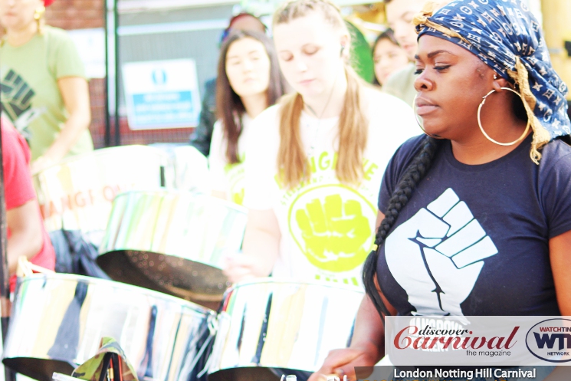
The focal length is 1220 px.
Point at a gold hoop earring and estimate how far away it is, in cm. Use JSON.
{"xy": [486, 133], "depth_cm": 216.2}
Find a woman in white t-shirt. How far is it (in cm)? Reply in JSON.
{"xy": [316, 156], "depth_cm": 283.2}
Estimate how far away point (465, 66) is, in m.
2.155
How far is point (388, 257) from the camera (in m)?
2.250
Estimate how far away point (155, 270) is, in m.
3.175
